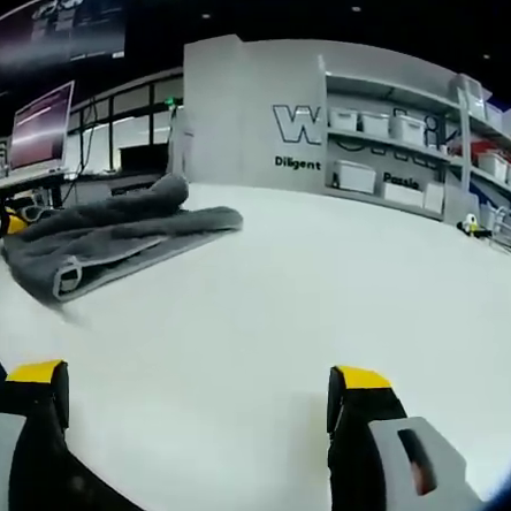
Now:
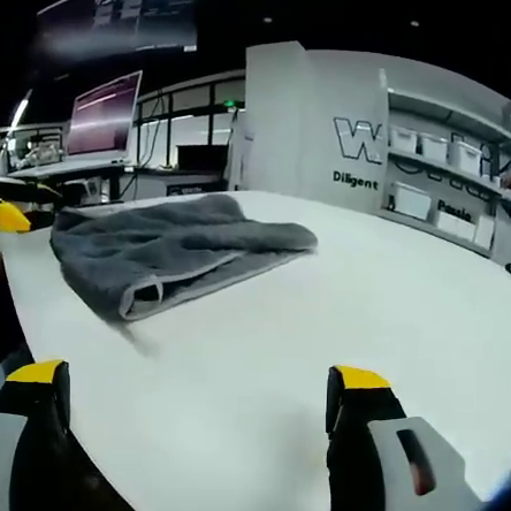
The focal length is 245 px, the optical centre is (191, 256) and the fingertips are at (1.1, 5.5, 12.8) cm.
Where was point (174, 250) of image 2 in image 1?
[104, 240]
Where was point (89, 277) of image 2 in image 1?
[29, 272]
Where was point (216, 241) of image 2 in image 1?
[142, 228]
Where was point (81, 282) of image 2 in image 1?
[23, 277]
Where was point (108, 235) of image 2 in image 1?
[49, 236]
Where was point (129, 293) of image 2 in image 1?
[57, 277]
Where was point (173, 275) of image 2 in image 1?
[97, 260]
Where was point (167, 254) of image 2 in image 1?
[97, 245]
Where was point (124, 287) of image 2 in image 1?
[54, 272]
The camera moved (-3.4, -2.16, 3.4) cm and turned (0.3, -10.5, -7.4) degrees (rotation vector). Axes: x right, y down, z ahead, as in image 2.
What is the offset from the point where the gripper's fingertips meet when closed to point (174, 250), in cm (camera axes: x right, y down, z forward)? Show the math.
In image 1: (104, 240)
Lens distortion: too large to triangulate
Estimated depth ≈ 28.1 cm
Right of the camera = (x - centre x) × depth / focal length = (174 - 191) × 28.1 / 245 = -1.9 cm
Down from the camera = (y - centre y) × depth / focal length = (250 - 256) × 28.1 / 245 = -0.7 cm
From the fingertips = (right, down, depth) - fingertips = (-1.9, -0.7, 28.1) - (1.1, 5.5, 12.8) = (-3.0, -6.2, 15.3) cm
Between the fingers? no
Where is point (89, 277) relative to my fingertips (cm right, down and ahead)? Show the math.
In image 1: (29, 272)
Lens distortion: too large to triangulate
Estimated depth ≈ 20.9 cm
Right of the camera ≈ -9.3 cm
Down from the camera ≈ 2.0 cm
From the fingertips = (right, down, depth) - fingertips = (-9.3, 2.0, 20.9) - (1.1, 5.5, 12.8) = (-10.4, -3.5, 8.1) cm
Between the fingers? no
